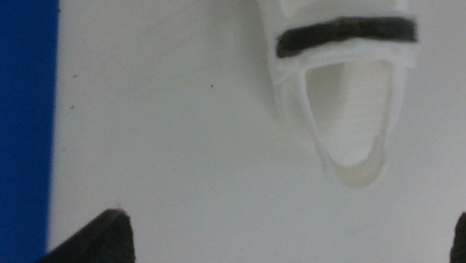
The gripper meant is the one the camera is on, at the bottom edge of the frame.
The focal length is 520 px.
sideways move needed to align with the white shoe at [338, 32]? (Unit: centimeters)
right by 1.4
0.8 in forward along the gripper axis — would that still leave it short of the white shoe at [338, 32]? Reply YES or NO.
YES.
